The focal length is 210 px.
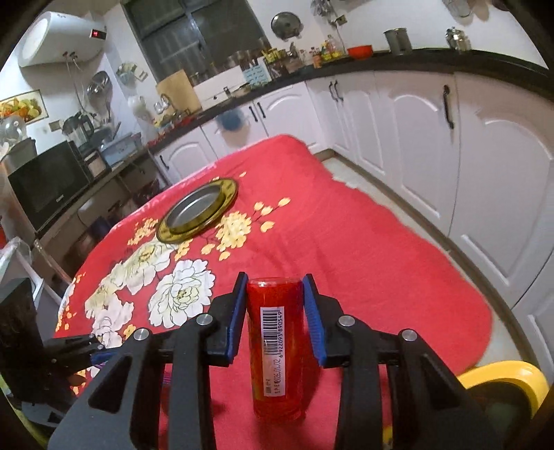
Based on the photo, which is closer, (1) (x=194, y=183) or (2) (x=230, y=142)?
(1) (x=194, y=183)

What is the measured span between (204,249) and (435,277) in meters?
0.295

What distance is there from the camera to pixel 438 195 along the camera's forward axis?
60.1cm

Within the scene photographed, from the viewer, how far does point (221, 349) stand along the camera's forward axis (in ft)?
0.215

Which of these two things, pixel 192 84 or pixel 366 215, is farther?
pixel 192 84

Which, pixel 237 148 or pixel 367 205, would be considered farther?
pixel 237 148

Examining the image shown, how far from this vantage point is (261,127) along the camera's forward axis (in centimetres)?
141.8

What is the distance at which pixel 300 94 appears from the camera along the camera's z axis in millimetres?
1318

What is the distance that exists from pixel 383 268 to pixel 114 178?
1855 millimetres

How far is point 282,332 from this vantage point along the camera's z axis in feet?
0.331

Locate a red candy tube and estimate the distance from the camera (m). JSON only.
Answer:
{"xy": [277, 346], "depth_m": 0.099}

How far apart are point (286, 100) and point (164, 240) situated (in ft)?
4.535

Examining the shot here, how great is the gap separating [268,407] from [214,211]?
32.2 cm

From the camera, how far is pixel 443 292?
13.2 centimetres

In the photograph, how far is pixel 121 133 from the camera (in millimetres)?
1360

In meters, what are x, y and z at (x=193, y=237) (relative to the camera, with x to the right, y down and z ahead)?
(-0.136, 0.017, 0.336)

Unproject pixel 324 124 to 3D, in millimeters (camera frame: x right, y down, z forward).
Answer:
(364, -769, 1427)

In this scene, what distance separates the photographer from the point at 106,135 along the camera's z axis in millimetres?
1040
